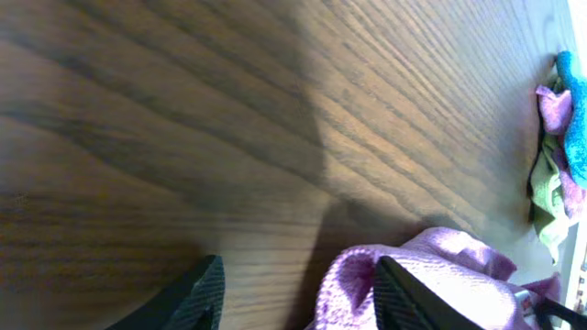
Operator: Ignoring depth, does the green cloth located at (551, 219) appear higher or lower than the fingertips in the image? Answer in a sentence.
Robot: The green cloth located at (551, 219) is higher in the image.
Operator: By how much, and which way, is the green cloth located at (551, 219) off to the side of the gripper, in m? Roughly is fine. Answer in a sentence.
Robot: The lateral move that lines the hand up with the green cloth located at (551, 219) is 0.33 m right.
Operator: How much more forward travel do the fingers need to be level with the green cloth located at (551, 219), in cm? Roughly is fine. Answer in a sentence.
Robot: The remaining forward travel before the fingers are even with the green cloth located at (551, 219) is 24 cm.
